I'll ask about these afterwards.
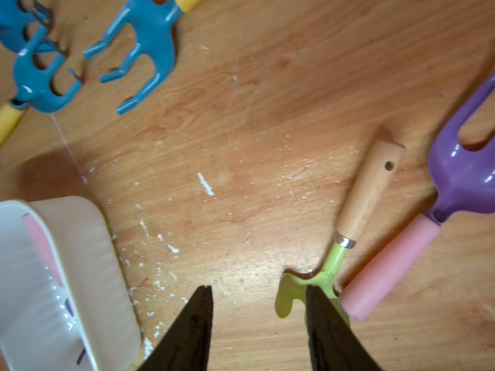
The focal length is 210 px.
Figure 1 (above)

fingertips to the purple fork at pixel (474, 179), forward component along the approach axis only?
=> ~8.3cm
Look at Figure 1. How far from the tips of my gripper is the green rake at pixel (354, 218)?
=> ~10.9cm
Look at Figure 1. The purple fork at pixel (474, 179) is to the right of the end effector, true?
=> yes
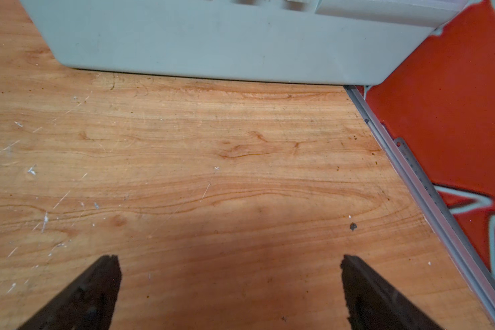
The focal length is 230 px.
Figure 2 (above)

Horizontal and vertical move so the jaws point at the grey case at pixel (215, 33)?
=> left 2.0cm / up 7.9cm
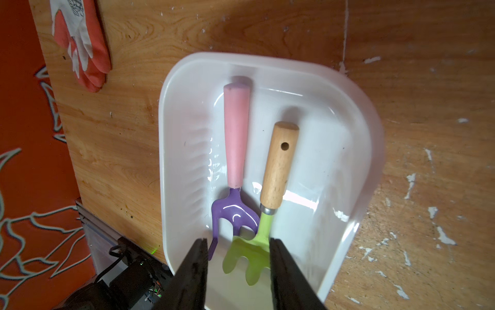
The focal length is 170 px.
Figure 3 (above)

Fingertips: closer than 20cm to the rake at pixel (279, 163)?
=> yes
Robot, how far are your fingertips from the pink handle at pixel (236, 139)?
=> ~10.2cm
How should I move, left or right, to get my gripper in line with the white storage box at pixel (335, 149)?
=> right
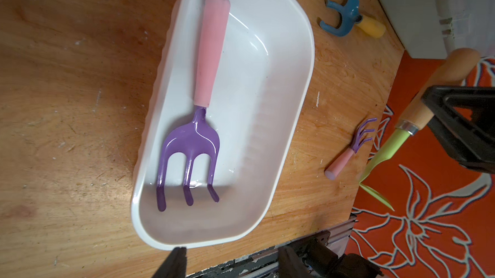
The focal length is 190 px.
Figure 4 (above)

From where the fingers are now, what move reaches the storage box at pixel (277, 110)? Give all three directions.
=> right 6.3cm / up 2.1cm / forward 17.7cm
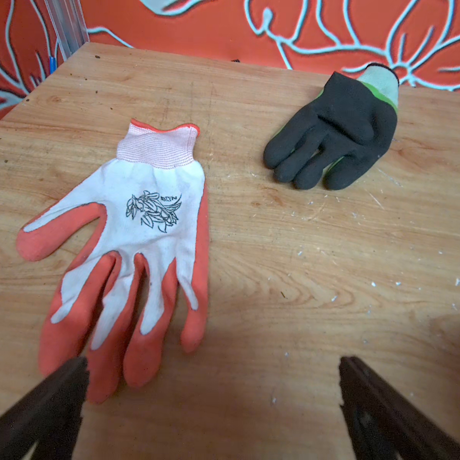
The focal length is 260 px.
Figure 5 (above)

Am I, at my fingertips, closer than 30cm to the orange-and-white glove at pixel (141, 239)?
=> yes
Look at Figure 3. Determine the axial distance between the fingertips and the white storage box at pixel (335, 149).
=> ~7.8cm
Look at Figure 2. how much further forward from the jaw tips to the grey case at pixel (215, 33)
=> ~17.3cm
